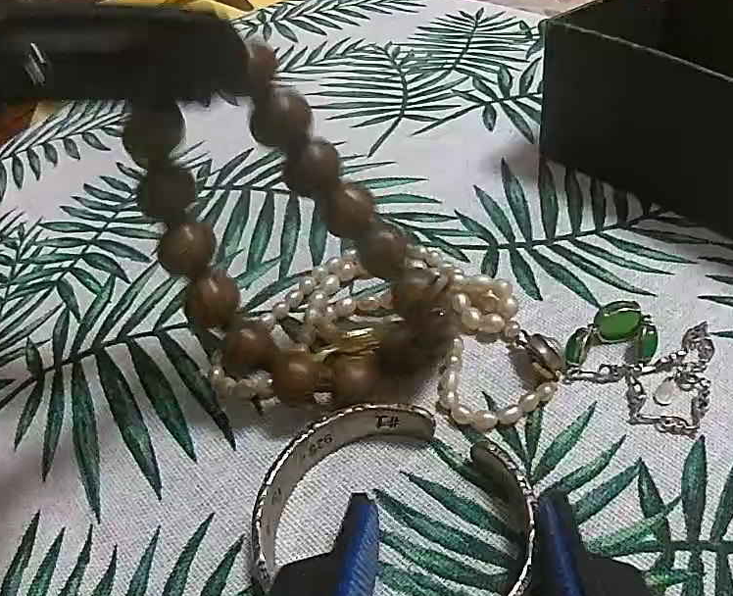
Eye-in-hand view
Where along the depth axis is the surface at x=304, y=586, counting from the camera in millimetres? 87 millimeters
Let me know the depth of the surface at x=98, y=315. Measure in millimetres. 190 millimeters
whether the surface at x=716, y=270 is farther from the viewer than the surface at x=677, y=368 Yes
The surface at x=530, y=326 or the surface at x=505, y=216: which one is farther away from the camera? The surface at x=505, y=216
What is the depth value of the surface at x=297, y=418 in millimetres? 151 millimeters
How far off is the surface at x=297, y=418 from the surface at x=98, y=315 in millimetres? 87 millimeters
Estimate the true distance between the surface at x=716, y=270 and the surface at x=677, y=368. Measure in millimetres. 48 millimeters
